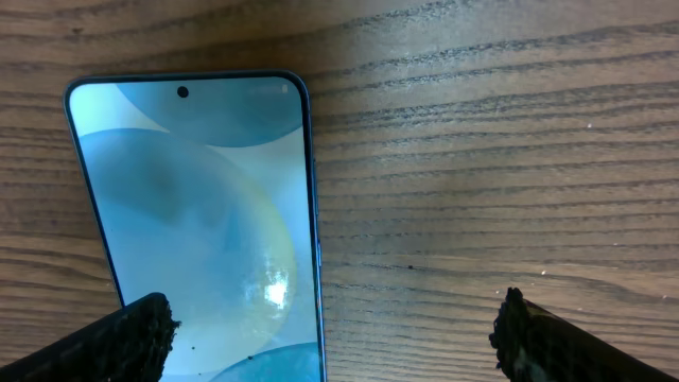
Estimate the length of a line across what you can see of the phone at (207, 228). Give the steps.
True size ≈ 7.5 cm
Edges: (101, 234), (317, 223)
Size in pixels = √((317 - 101)² + (234 - 223)²) = 216 px
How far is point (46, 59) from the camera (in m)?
0.108
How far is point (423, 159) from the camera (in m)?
0.121
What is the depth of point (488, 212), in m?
0.128
